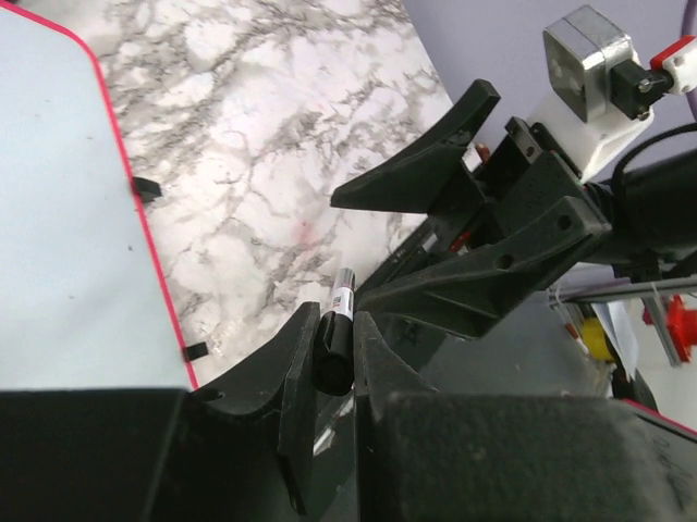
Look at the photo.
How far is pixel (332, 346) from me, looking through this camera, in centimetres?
12 centimetres

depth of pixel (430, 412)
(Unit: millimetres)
38 millimetres

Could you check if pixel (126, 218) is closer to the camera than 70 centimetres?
yes

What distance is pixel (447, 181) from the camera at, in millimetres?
299 millimetres

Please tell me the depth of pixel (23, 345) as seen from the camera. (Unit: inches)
10 inches

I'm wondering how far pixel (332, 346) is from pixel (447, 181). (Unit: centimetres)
21 centimetres

